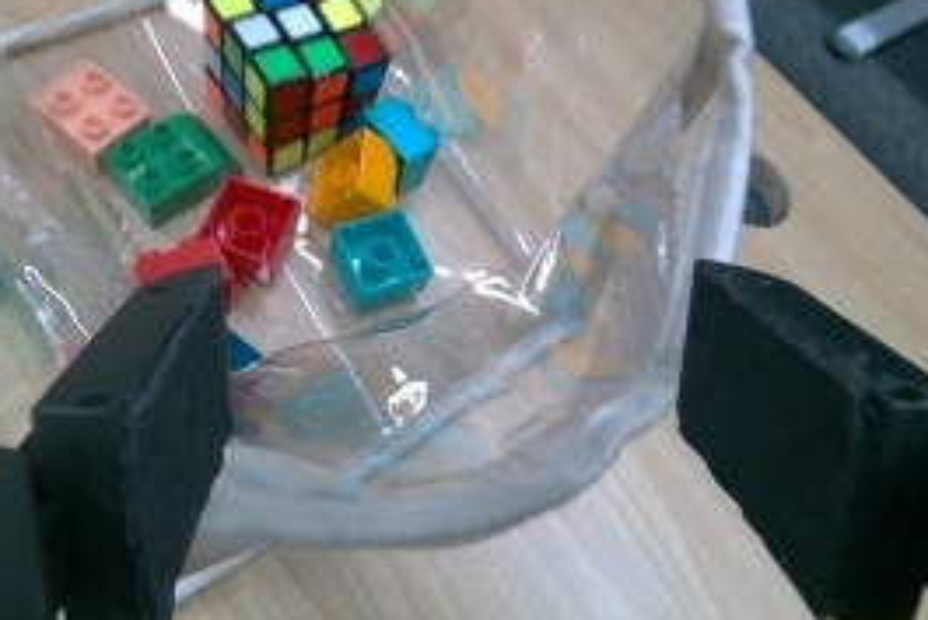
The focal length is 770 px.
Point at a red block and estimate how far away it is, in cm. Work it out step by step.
Location: (250, 222)
Edges: (234, 270), (262, 187)
Apparent size = √((262 - 234)² + (270 - 187)²) = 88 px
Actual size ≈ 3.6 cm
Depth = focal length · actual size / apparent size = 770 · 3.6 / 88 = 31.5 cm
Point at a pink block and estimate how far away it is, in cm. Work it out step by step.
Location: (89, 110)
Edges: (51, 82), (117, 139)
Apparent size = √((117 - 51)² + (139 - 82)²) = 87 px
Actual size ≈ 3.7 cm
Depth = focal length · actual size / apparent size = 770 · 3.7 / 87 = 32.7 cm
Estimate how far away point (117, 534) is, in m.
0.066
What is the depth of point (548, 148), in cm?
38.1
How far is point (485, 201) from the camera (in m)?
0.356
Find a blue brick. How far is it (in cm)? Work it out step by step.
Location: (379, 257)
Edges: (366, 217), (395, 303)
Apparent size = √((395 - 366)² + (303 - 217)²) = 91 px
Actual size ≈ 3.7 cm
Depth = focal length · actual size / apparent size = 770 · 3.7 / 91 = 31.3 cm
